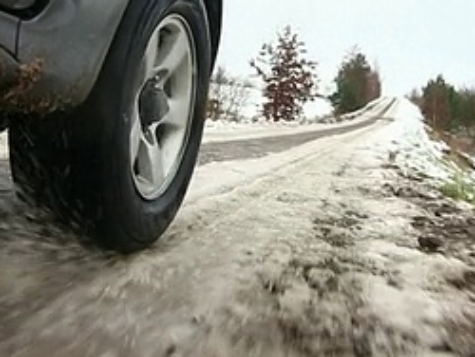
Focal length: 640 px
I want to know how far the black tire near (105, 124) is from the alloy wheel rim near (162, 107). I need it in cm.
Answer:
approx 27.3 cm
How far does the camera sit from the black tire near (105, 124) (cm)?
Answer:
Estimated at 132.6 cm.
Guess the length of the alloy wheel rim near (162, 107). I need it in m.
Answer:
Approximately 0.462 m.
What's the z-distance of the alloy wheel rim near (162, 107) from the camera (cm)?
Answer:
159.0 cm, roughly.
